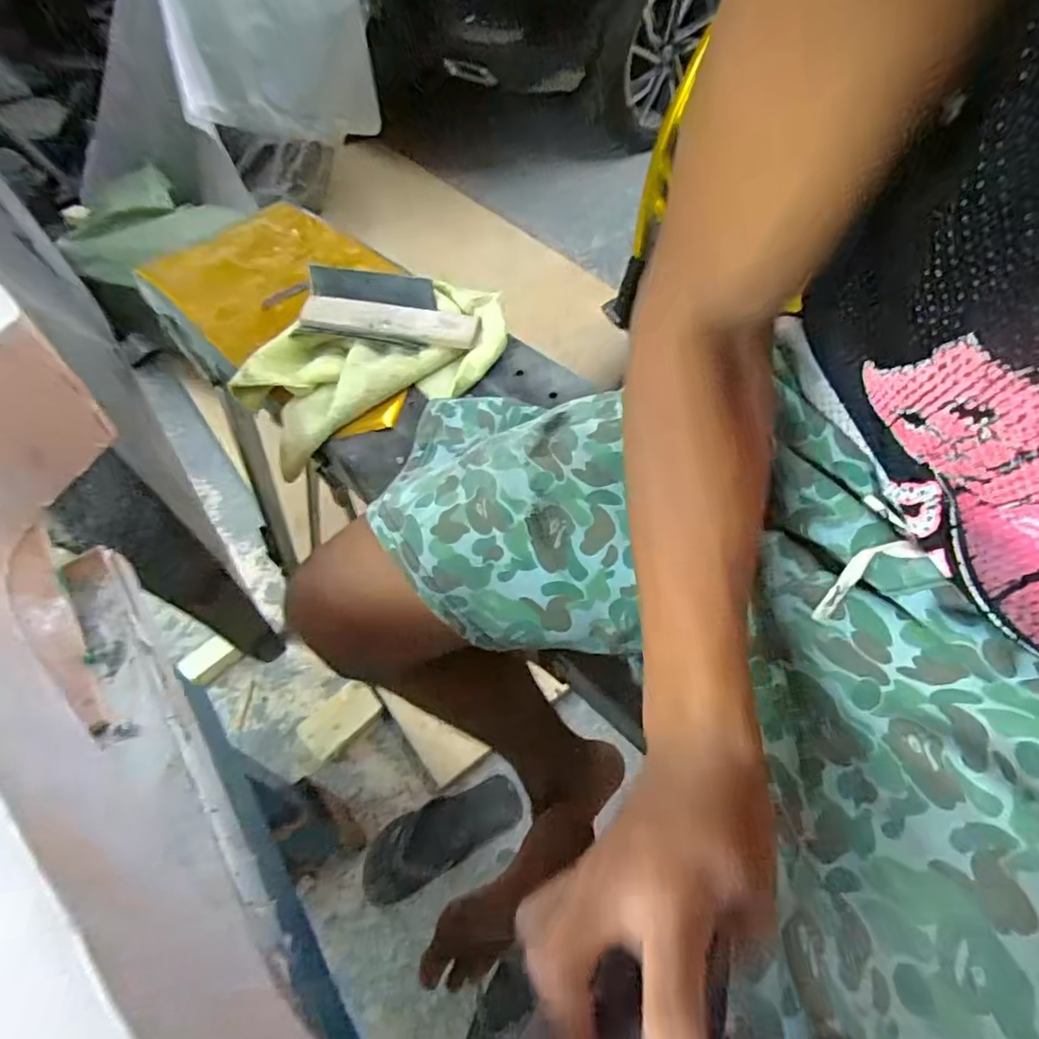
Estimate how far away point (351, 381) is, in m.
0.624
